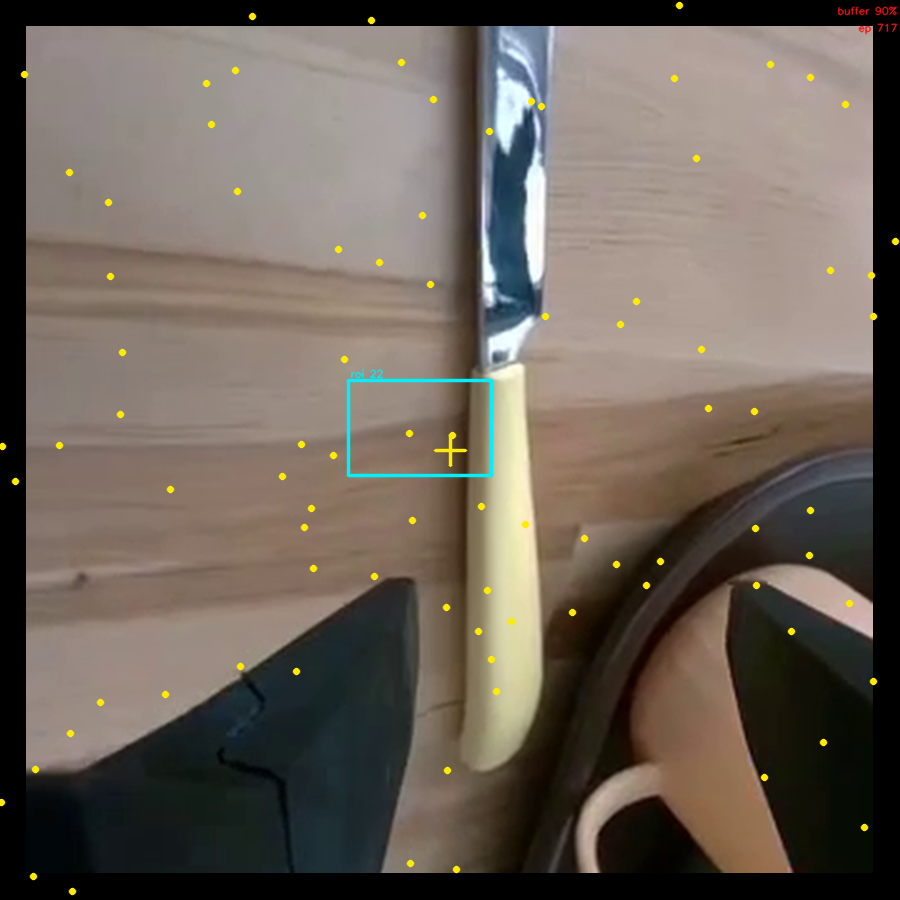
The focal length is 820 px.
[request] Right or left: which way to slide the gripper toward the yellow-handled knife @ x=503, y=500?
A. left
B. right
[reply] A
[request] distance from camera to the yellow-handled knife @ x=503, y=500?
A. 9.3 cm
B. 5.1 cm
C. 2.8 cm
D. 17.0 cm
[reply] D
